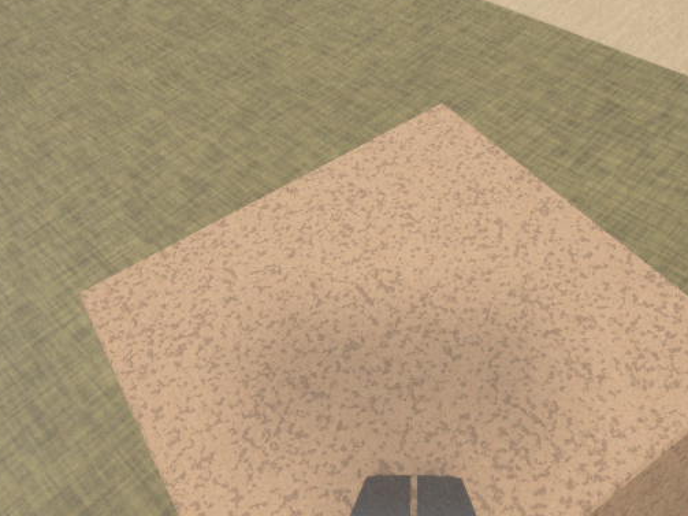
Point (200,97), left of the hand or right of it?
left

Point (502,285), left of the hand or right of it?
right

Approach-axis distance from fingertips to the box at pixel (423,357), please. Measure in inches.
1.4 in

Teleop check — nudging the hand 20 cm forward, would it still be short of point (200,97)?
yep

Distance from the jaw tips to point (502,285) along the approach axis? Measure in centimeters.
5.1 cm

